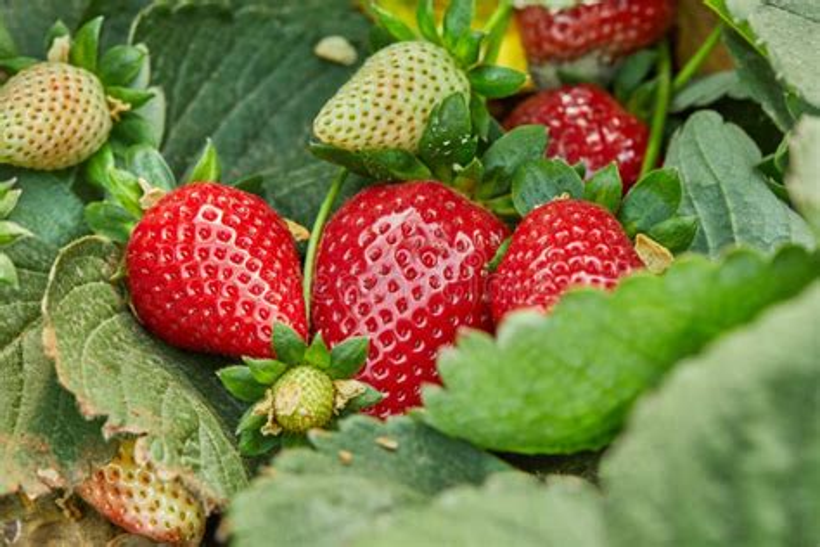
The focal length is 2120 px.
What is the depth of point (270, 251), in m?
0.400
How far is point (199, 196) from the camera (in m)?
0.399
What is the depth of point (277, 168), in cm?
45.2
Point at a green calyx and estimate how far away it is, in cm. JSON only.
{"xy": [140, 184], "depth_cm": 40.8}
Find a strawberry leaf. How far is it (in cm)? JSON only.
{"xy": [140, 373], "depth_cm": 38.7}
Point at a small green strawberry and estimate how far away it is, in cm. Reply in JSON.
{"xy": [296, 388], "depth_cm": 37.8}
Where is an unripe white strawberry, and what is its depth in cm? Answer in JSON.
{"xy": [391, 99], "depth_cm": 40.3}
